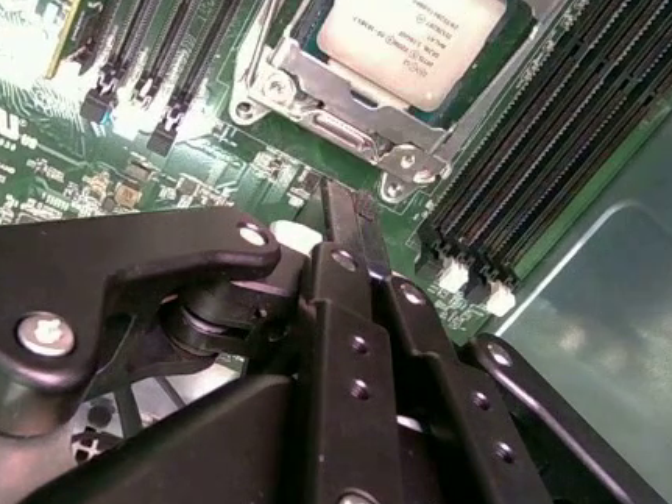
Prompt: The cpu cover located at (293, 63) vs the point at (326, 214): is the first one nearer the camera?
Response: no

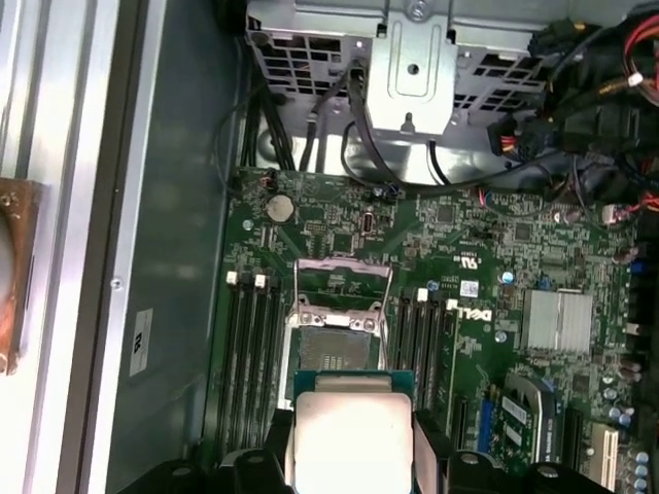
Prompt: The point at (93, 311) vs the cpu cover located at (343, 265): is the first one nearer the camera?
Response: yes

